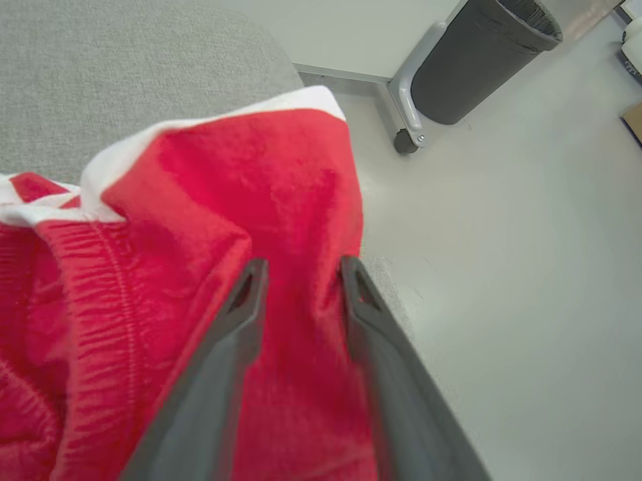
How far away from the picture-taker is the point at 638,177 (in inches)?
53.03

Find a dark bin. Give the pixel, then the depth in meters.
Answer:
(479, 60), 0.788 meters

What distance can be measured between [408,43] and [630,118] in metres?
1.591

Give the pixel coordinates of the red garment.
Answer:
(144,280)

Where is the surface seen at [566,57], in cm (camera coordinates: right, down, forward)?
(121.8, -91.4, 168.2)

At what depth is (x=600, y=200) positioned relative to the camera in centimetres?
115.5

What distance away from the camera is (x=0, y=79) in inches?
6.12

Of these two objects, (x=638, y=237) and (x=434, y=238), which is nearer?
(x=434, y=238)

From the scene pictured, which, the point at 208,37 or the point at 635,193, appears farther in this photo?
the point at 635,193

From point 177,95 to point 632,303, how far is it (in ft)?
3.914

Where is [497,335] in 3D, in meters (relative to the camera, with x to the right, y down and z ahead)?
(0.364, 0.196, 0.708)

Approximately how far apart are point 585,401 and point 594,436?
0.221 ft

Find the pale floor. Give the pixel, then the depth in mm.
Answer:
(533, 280), 846 mm

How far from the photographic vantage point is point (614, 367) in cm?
78.6

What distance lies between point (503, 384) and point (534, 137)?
91.3 centimetres

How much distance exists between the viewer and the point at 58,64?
0.175 metres

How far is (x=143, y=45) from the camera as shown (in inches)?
8.35

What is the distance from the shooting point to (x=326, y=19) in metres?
0.659

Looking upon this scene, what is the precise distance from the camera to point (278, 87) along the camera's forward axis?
0.266m
